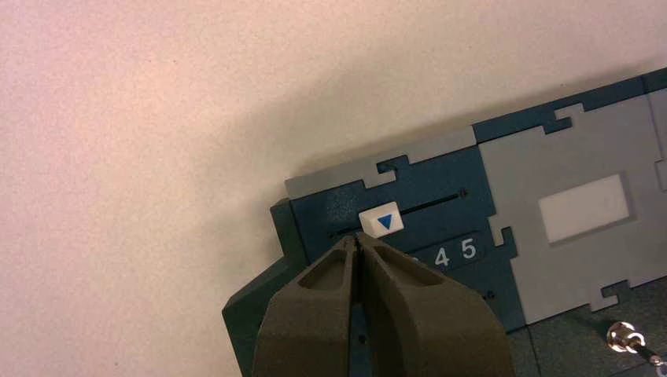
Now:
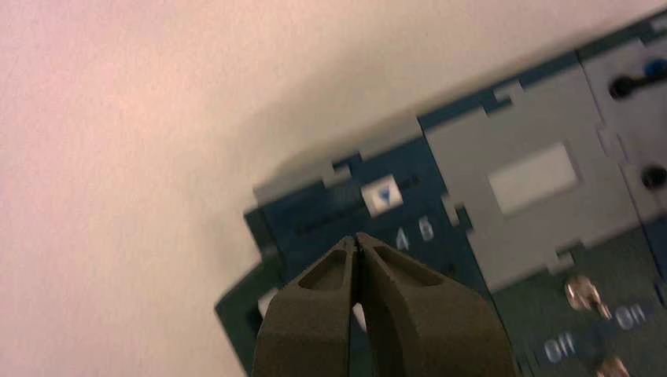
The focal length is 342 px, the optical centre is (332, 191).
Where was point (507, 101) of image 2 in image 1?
[567, 121]
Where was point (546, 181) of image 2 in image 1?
[597, 211]
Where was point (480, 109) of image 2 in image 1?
[539, 125]
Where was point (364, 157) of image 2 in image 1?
[412, 159]
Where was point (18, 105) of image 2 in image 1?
[18, 57]
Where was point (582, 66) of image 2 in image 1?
[647, 96]
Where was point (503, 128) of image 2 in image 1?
[559, 149]
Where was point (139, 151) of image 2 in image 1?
[148, 127]
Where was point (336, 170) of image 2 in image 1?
[379, 169]
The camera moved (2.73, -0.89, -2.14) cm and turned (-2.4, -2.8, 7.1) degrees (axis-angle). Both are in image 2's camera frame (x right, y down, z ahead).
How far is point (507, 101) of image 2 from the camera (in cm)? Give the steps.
In image 1: (567, 121)
Lens distortion: small
Without the rotation = (567, 121) rotated by (2.4, 2.8, -7.1) degrees = (583, 72)
Disparity in x = 583 - 507 = 76 px
Pixels from centre = 583 - 332 = 251 px
Depth = (focal length · move right - pixels from centre · move ahead) / disparity = (342 · 2.73 - 251 · (-2.14)) / 76 = (933.66 - (-537.14)) / 76 = 1470.8 / 76 = 19.4 cm
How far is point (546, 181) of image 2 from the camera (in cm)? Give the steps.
In image 1: (597, 211)
Lens distortion: small
Without the rotation = (597, 211) rotated by (2.4, 2.8, -7.1) degrees = (624, 162)
Disparity in x = 624 - 546 = 78 px
Pixels from centre = 624 - 332 = 292 px
Depth = (focal length · move right - pixels from centre · move ahead) / disparity = (342 · 2.73 - 292 · (-2.14)) / 78 = (933.66 - (-624.88)) / 78 = 1558.54 / 78 = 20.0 cm
